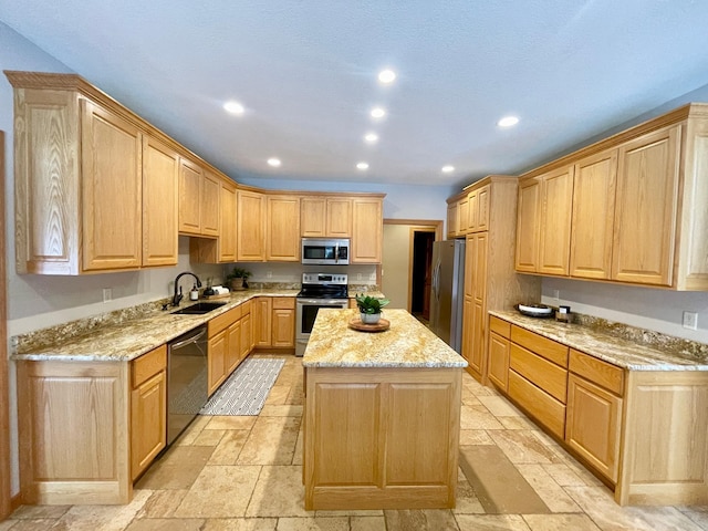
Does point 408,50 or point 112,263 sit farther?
point 112,263

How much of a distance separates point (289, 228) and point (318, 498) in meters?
3.54

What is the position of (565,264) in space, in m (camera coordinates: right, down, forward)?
(1.93, -0.01, 2.65)

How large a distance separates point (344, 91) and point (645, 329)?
2908 mm

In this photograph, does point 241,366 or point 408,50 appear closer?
point 408,50

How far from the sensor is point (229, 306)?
3.33 meters

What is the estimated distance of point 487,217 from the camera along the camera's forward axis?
11.2ft

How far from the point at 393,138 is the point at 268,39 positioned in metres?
1.59

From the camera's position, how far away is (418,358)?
1.70 m

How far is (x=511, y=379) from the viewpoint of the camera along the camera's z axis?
298 centimetres

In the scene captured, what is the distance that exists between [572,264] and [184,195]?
375 centimetres

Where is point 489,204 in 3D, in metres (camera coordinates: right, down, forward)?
(1.58, -0.71, 3.38)

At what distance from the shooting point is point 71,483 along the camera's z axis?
1.75 meters

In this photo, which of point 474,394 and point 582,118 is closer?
point 582,118

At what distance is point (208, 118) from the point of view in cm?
260

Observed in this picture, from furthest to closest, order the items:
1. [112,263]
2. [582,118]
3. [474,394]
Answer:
[474,394]
[582,118]
[112,263]

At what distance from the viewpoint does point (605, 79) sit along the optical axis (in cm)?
189

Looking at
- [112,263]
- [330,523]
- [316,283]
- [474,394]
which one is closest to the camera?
[330,523]

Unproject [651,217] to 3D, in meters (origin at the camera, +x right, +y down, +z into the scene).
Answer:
(2.00, -0.32, 1.96)

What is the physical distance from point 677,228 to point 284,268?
447 cm

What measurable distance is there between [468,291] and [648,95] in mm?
2444

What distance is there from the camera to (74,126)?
170 centimetres

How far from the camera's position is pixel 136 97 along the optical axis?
2.28 meters
